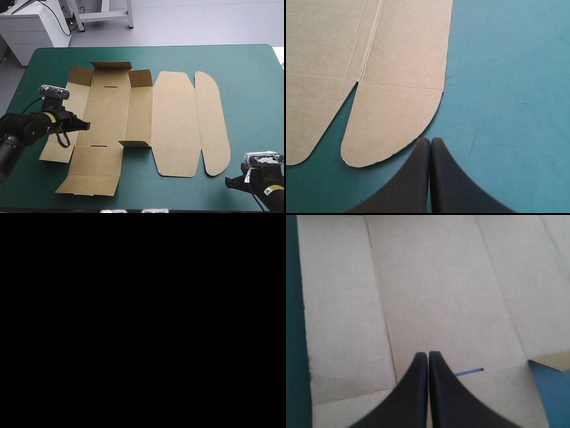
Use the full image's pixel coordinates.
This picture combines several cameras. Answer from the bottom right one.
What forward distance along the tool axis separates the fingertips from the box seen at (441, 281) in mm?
about 215 mm
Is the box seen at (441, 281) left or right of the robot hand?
right
